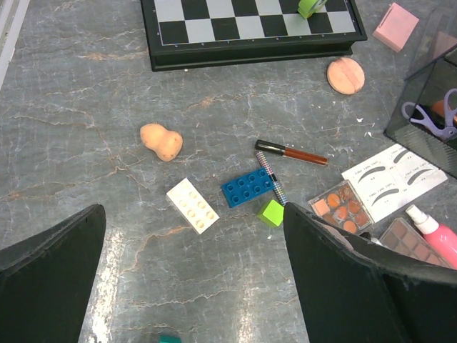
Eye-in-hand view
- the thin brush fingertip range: 283 mm
